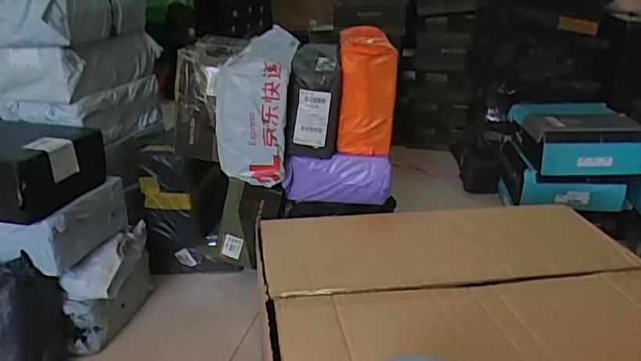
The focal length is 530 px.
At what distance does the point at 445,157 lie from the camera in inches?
95.23

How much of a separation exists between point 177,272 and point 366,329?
0.868 metres

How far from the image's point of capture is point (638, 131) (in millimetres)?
1545

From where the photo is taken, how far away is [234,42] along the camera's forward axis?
1321mm

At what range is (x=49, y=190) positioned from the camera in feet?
3.354

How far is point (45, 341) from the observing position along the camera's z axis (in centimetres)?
107.9

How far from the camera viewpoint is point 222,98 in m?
1.190

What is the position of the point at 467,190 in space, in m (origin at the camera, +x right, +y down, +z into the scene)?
(0.571, 0.038, 2.047)

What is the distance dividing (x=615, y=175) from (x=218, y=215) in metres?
1.178

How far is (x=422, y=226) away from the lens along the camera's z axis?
1.037 metres

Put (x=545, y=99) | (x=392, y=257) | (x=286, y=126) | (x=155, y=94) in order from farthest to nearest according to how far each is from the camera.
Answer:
(x=545, y=99)
(x=155, y=94)
(x=286, y=126)
(x=392, y=257)

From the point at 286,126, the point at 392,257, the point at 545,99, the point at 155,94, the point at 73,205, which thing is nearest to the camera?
the point at 392,257

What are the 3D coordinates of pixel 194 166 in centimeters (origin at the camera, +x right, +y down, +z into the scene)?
(-31.4, -3.6, 131.4)

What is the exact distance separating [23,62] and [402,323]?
40.36 inches

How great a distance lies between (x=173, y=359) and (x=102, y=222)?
347mm

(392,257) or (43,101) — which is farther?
(43,101)

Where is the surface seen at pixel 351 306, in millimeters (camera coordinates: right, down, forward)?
(47, 192, 802)

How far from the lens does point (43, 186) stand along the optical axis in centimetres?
100.6

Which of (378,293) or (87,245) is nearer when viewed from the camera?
(378,293)

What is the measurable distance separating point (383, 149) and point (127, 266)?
670 millimetres

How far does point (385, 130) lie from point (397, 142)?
114.9 centimetres

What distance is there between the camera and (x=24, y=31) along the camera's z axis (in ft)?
3.896
